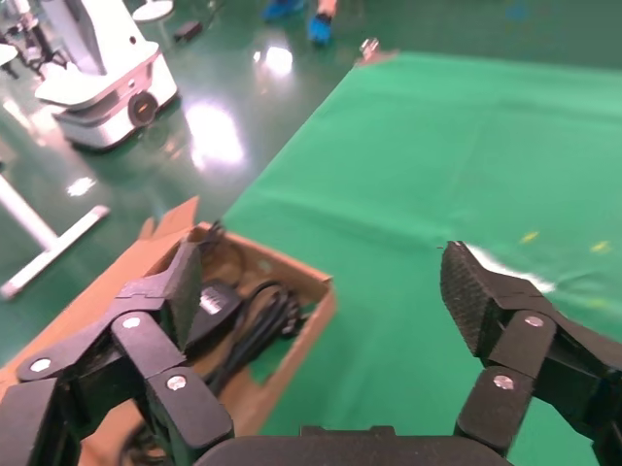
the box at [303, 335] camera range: 35.5 cm
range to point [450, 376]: 36.0 cm
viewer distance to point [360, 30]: 243.2 cm
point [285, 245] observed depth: 48.0 cm
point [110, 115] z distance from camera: 197.9 cm
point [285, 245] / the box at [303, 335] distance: 14.6 cm
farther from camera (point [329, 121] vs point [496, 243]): Point [329, 121]
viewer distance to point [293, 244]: 47.9 cm
